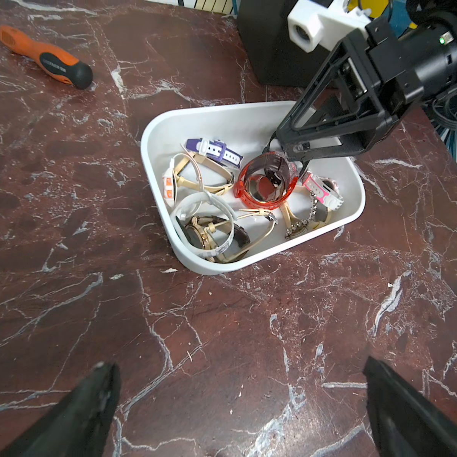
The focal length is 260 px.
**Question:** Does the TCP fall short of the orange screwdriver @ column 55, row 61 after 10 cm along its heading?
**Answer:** Yes

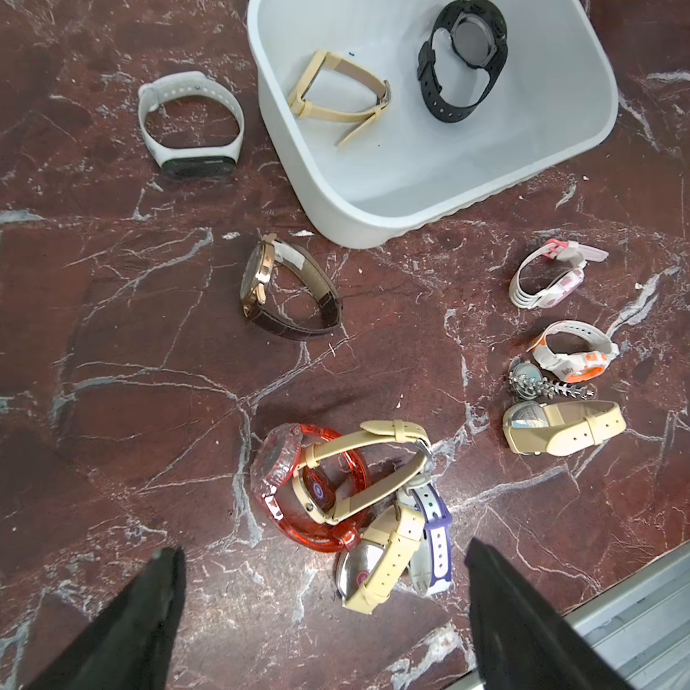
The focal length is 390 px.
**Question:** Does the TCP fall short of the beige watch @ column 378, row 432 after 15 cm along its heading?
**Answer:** No

